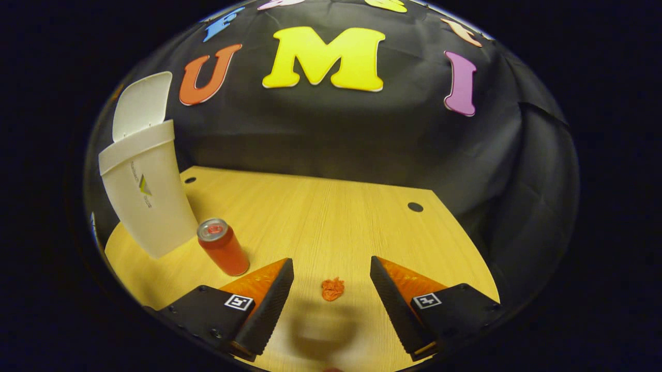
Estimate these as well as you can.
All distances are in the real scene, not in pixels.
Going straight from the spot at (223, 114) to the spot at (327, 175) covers 0.518 m.
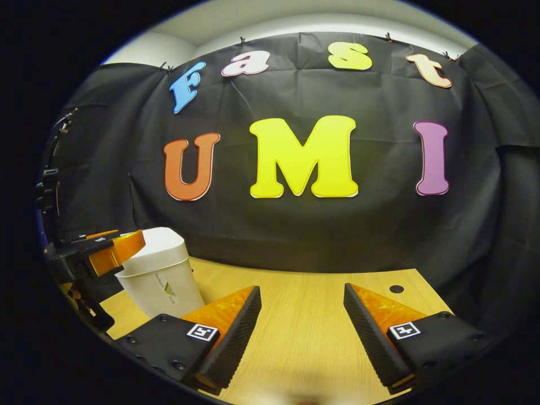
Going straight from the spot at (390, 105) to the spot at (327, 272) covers 0.842 m.
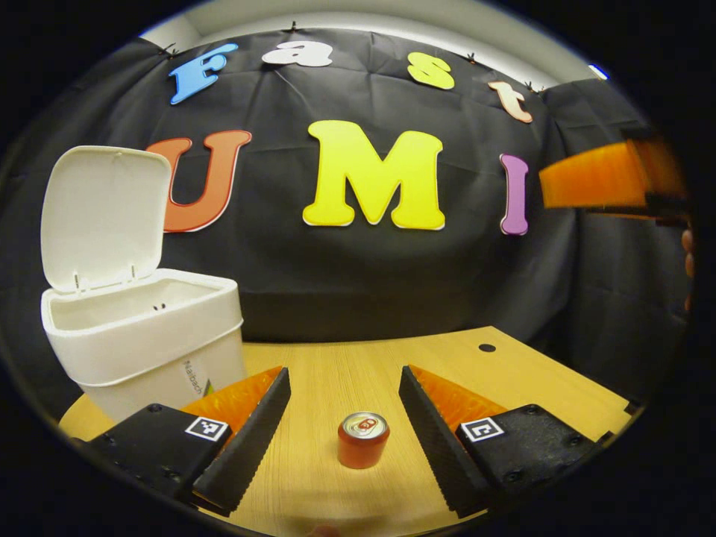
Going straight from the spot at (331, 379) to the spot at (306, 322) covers 0.172 m.
